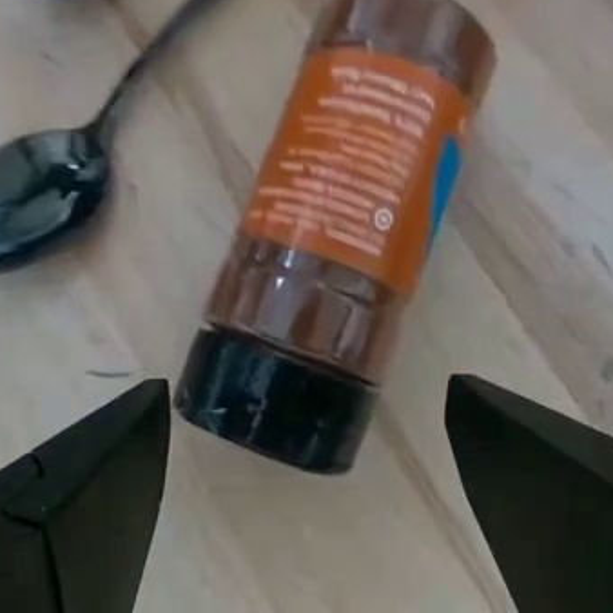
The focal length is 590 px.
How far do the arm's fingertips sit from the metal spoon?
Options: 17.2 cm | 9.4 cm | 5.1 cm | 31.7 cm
9.4 cm
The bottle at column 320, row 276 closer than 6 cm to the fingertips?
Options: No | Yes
Yes
